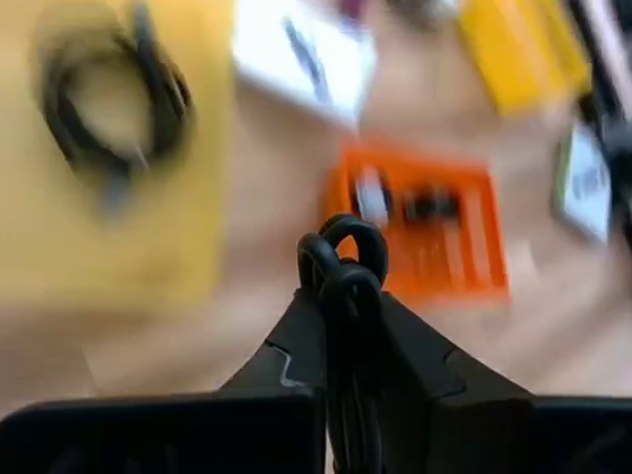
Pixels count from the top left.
Distance of point x=473, y=279 from the lens? I need it in cm. Number only. 36.8
Give the depth of point x=252, y=113 relative to the camera. I need it in cm. Number only. 33.9
please estimate depth for point x=331, y=265
I need it in cm. Number only. 9.8
How far off is point x=120, y=136 from whoever took this picture? I need it in cm. Number only. 28.8
